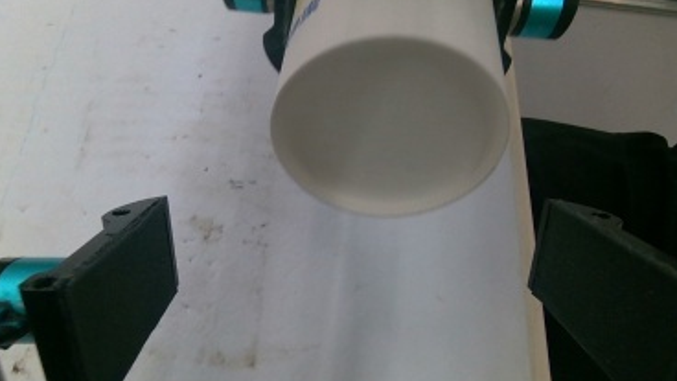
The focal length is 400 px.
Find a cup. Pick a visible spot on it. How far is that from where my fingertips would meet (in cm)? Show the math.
Where the fingertips would meet: pixel (350, 236), depth ≈ 11.4 cm
Cup: pixel (390, 115), depth ≈ 10.0 cm
Forward = object depth − fingertip depth = 10.0 − 11.4 = -1.4 cm
Right of the fingertips ≈ 0.9 cm
Down from the fingertips ≈ -3.1 cm
Total distance = √(forward² + right² + down²) = √((-1.4)² + 0.9² + (-3.1)²) = 3.5 cm
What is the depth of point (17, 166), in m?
0.240
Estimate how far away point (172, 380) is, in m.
0.198
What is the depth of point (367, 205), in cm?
11.8
